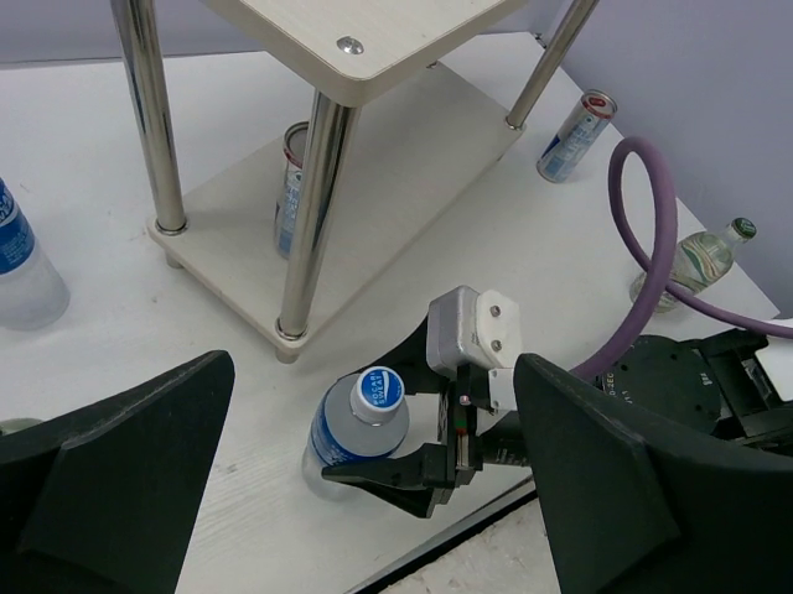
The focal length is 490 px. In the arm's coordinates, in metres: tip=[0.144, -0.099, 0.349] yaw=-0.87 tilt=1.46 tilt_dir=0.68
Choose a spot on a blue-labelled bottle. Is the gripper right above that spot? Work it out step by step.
Blue-labelled bottle: pixel (34, 293)
Where the gripper would land: (288, 524)
Offset right in the image ≈ -0.238 m
Offset up in the image ≈ 0.156 m
Image right, in the arm's axes = (cos(yaw), sin(yaw)) = (cos(-0.87), sin(-0.87)) = (0.645, -0.764)
Image up, in the arm's axes = (-sin(yaw), cos(yaw)) = (0.764, 0.645)
Move = offset right * image right + offset up * image up = -0.238 * (0.645, -0.764) + 0.156 * (0.764, 0.645) = (-0.034, 0.282) m
Target = tip + move = (0.144, -0.099) + (-0.034, 0.282) = (0.110, 0.183) m
Length of the move = sqrt((-0.034)^2 + 0.282^2) = 0.284 m
Lined up (within 0.02 m)? 0.284 >= 0.02, so no
